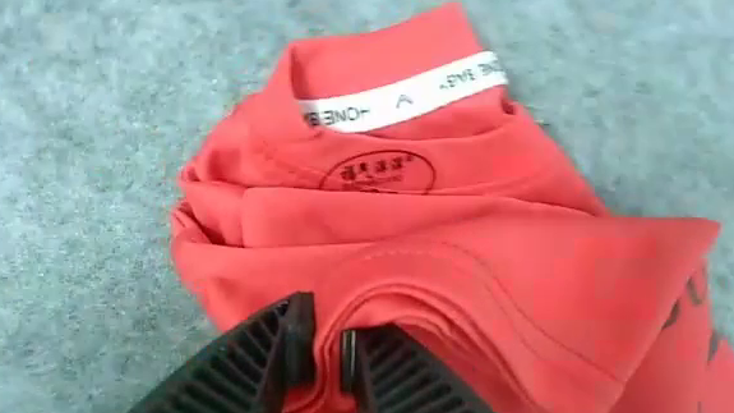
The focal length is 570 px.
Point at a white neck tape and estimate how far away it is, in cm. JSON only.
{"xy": [401, 102], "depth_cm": 15.2}
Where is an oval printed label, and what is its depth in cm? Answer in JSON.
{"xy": [378, 173], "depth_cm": 15.0}
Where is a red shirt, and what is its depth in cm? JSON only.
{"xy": [452, 232], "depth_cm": 13.6}
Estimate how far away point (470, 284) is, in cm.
12.7
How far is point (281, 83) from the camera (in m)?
0.141
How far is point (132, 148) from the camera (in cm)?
17.5
